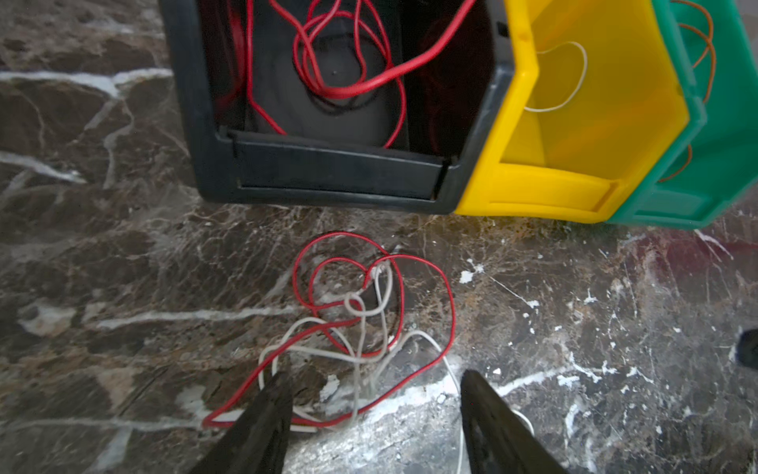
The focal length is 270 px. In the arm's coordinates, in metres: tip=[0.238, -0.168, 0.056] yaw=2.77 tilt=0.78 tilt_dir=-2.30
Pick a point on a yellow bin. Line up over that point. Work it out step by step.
Yellow bin: at (564, 162)
Where the gripper would land: (346, 363)
Error right in the picture ≈ 0.158 m
Error up in the picture ≈ 0.124 m
Picture right, in the arm's axes = (cos(yaw), sin(yaw)) = (cos(2.77), sin(2.77)) = (-0.932, 0.363)
Picture up, in the arm's axes = (-sin(yaw), cos(yaw)) = (-0.363, -0.932)
Move = error right × picture right + error up × picture up = 0.158 × (-0.932, 0.363) + 0.124 × (-0.363, -0.932) = (-0.192, -0.058) m
New position = tip + move = (0.238, -0.168) + (-0.192, -0.058) = (0.046, -0.226) m
Distance to move = √((-0.192)² + (-0.058)²) = 0.201 m
Already lined up (within 0.02 m)? 0.201 ≥ 0.02, so no
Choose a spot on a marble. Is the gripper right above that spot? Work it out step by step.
Marble: at (146, 290)
Where the gripper would land: (346, 363)
Error right in the picture ≈ -0.092 m
Error up in the picture ≈ 0.034 m
Picture right, in the arm's axes = (cos(yaw), sin(yaw)) = (cos(2.77), sin(2.77)) = (-0.932, 0.363)
Picture up, in the arm's axes = (-sin(yaw), cos(yaw)) = (-0.363, -0.932)
Move = error right × picture right + error up × picture up = -0.092 × (-0.932, 0.363) + 0.034 × (-0.363, -0.932) = (0.073, -0.065) m
New position = tip + move = (0.238, -0.168) + (0.073, -0.065) = (0.311, -0.233) m
Distance to move = √(0.073² + (-0.065)²) = 0.098 m
Lined up (within 0.02 m)? 0.098 ≥ 0.02, so no
